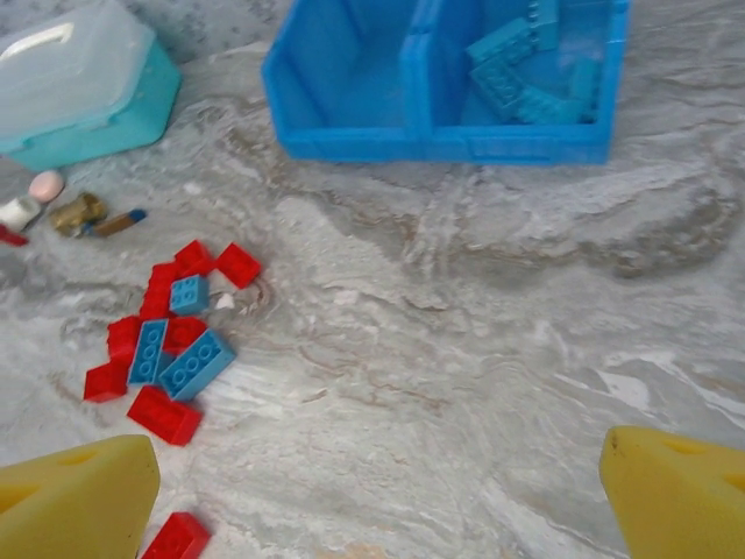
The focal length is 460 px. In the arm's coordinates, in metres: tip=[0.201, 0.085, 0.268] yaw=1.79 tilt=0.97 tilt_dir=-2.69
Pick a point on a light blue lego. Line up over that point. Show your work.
Light blue lego: at (207, 355)
Going straight down, the gripper lands at: (502, 498)
Offset right in the picture: about -0.241 m
Offset up in the picture: about 0.124 m
Picture right, in the arm's axes = (cos(yaw), sin(yaw)) = (cos(1.79), sin(1.79)) = (-0.217, 0.976)
Picture up, in the arm's axes = (-sin(yaw), cos(yaw)) = (-0.976, -0.217)
Move = offset right * picture right + offset up * picture up = -0.241 * (-0.217, 0.976) + 0.124 * (-0.976, -0.217) = (-0.069, -0.262) m
New position = tip + move = (0.201, 0.085) + (-0.069, -0.262) = (0.132, -0.177) m
Length of the move = sqrt((-0.069)^2 + (-0.262)^2) = 0.271 m
Lined up to begin with (within 0.02 m)? 0.271 >= 0.02, so no
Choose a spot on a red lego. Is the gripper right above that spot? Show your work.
Red lego: at (182, 538)
Going straight down, the gripper lands at: (502, 498)
Offset right in the picture: about -0.242 m
Offset up in the picture: about -0.022 m
Picture right, in the arm's axes = (cos(yaw), sin(yaw)) = (cos(1.79), sin(1.79)) = (-0.217, 0.976)
Picture up, in the arm's axes = (-sin(yaw), cos(yaw)) = (-0.976, -0.217)
Move = offset right * picture right + offset up * picture up = -0.242 * (-0.217, 0.976) + (-0.022) * (-0.976, -0.217) = (0.074, -0.231) m
New position = tip + move = (0.201, 0.085) + (0.074, -0.231) = (0.275, -0.146) m
Length of the move = sqrt(0.074^2 + (-0.231)^2) = 0.243 m
Lined up (within 0.02 m)? 0.243 >= 0.02, so no
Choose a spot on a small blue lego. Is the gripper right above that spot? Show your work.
Small blue lego: at (151, 360)
Going straight down, the gripper lands at: (502, 498)
Offset right in the picture: about -0.310 m
Offset up in the picture: about 0.130 m
Picture right, in the arm's axes = (cos(yaw), sin(yaw)) = (cos(1.79), sin(1.79)) = (-0.217, 0.976)
Picture up, in the arm's axes = (-sin(yaw), cos(yaw)) = (-0.976, -0.217)
Move = offset right * picture right + offset up * picture up = -0.310 * (-0.217, 0.976) + 0.130 * (-0.976, -0.217) = (-0.060, -0.331) m
New position = tip + move = (0.201, 0.085) + (-0.060, -0.331) = (0.141, -0.246) m
Length of the move = sqrt((-0.060)^2 + (-0.331)^2) = 0.336 m
Lined up (within 0.02 m)? 0.336 >= 0.02, so no
